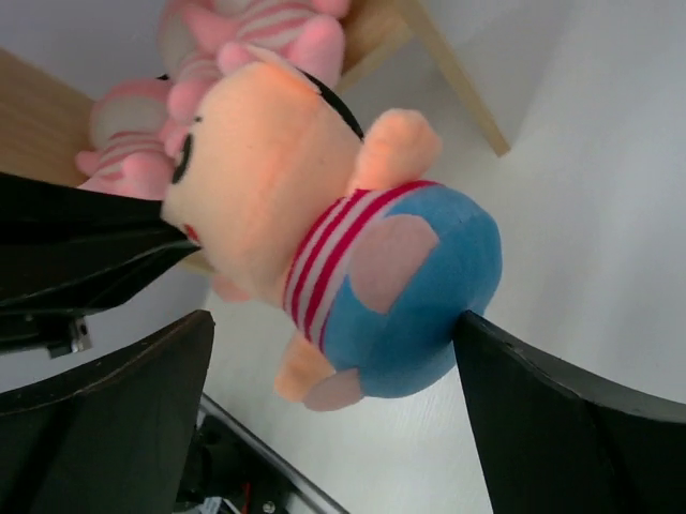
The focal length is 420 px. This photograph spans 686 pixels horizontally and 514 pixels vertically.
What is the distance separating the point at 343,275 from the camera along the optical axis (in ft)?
0.46

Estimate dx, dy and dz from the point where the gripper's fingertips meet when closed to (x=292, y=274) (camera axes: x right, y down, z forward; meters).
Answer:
(-0.015, -0.015, 0.010)

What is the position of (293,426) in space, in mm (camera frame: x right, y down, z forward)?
(-64, 213, 537)

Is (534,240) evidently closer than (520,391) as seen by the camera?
No

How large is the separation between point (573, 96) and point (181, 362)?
0.48m

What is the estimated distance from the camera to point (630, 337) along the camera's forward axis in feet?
1.14

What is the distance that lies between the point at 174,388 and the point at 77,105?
53.3 cm

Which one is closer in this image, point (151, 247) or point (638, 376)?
point (151, 247)

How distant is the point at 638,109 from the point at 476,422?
0.42 m

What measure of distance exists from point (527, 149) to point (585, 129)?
0.189 feet

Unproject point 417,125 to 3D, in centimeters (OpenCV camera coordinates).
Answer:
(2.6, -4.7, 14.6)

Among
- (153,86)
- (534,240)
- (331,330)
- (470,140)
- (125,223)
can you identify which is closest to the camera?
(331,330)

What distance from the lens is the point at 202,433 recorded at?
0.61m

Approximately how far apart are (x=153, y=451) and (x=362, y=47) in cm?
33.4

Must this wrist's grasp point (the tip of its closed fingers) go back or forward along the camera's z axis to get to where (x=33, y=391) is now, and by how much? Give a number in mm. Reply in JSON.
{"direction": "back", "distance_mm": 72}

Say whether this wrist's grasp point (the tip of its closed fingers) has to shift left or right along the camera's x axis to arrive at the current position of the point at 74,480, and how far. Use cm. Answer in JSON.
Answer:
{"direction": "left", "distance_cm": 4.2}

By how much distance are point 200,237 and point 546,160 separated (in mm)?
395

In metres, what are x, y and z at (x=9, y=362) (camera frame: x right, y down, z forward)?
(-0.490, 0.150, 0.609)

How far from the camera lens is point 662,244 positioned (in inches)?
13.96

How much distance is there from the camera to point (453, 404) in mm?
421

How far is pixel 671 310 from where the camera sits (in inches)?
13.25

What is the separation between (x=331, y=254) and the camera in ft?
0.47

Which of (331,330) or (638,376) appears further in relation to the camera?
(638,376)

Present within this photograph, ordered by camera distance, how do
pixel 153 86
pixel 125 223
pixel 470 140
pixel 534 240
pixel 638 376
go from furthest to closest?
pixel 470 140, pixel 153 86, pixel 534 240, pixel 638 376, pixel 125 223

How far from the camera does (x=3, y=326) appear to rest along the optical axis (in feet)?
0.53

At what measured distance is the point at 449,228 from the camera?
0.14 meters

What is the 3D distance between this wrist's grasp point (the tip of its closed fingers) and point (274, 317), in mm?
486
